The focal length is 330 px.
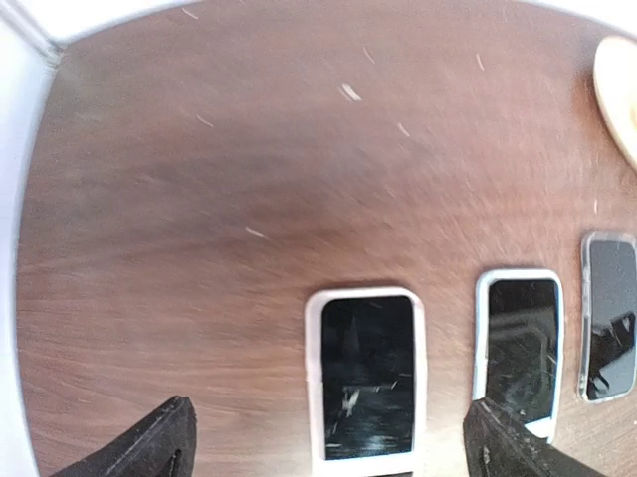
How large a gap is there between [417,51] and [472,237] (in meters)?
0.187

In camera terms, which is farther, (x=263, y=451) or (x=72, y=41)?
(x=72, y=41)

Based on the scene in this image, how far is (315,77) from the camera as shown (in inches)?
10.74

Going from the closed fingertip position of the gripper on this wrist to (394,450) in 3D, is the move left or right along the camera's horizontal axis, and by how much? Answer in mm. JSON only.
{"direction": "right", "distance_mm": 49}

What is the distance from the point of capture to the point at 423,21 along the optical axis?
0.286 meters

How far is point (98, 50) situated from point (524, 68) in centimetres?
48.9

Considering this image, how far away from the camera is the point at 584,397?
0.696 ft

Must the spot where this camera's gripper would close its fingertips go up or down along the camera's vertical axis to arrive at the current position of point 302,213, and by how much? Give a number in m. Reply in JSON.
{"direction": "up", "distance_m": 0.080}

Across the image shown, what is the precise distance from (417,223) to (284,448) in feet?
0.654

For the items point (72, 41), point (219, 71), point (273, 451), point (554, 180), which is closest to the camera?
point (273, 451)

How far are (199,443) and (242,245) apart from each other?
16.2 centimetres

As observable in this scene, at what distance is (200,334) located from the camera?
0.235m

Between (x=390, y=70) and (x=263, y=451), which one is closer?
(x=263, y=451)

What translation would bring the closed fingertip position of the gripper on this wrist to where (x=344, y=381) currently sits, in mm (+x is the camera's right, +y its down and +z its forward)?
(11, 42, 134)

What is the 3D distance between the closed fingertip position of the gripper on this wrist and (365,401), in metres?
0.145

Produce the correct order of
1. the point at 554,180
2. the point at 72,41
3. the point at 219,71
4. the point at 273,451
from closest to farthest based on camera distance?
the point at 273,451, the point at 554,180, the point at 219,71, the point at 72,41

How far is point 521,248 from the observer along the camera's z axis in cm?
24.4

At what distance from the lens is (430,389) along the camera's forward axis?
0.227m

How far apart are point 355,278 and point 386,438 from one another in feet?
0.406

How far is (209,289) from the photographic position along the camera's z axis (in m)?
0.241

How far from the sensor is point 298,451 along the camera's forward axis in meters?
0.219

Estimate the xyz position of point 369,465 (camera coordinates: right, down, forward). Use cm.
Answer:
(3.2, 16.4, 21.6)

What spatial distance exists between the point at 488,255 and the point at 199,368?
239mm

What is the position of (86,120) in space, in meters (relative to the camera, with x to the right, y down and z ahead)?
(-0.254, -0.135, 0.272)

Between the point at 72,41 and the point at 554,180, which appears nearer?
the point at 554,180

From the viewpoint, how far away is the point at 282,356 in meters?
0.232

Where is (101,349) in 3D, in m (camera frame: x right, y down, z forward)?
(-0.193, 0.086, 0.233)
